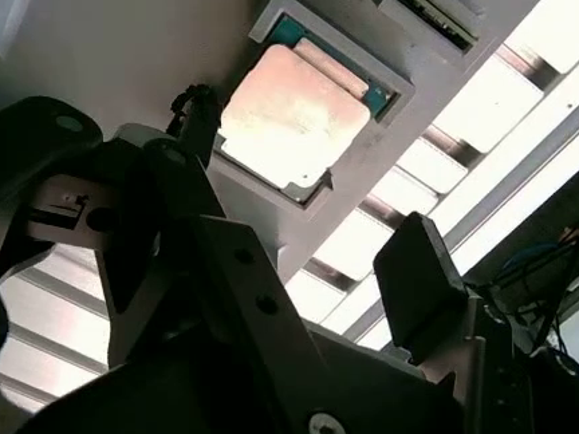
Report the point-to-point distance between the spot at <528, 172> and the spot at <527, 304>. (Unit: inches) Just the number.
47.1

Which is more close to camera, the spot at <527, 304> or the spot at <528, 172>?
spot at <528, 172>

Guess how far the spot at <402, 99> is from the lens. (Unit: inches) Just the number.
7.1

What's the spatial distance between the spot at <459, 334> and the spot at <402, 248> (inches)? Just the number.
1.5

Determine the distance from the spot at <290, 360> to the spot at <421, 303>. (Unit: inches) Just the number.
2.7

Give the range difference of the spot at <402, 248> relative to the spot at <290, 360>. (Unit: inches) Just the number.
3.0

